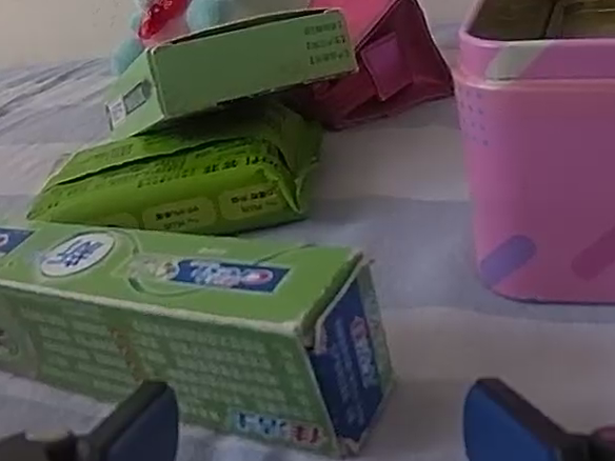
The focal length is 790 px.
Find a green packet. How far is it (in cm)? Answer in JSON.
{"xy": [233, 167], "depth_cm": 26.9}
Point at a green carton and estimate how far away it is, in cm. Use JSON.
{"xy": [268, 53], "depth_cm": 28.1}
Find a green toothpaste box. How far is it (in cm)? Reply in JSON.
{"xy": [268, 343], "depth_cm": 15.6}
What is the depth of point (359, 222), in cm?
26.6
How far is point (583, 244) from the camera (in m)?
0.191
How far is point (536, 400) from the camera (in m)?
0.174
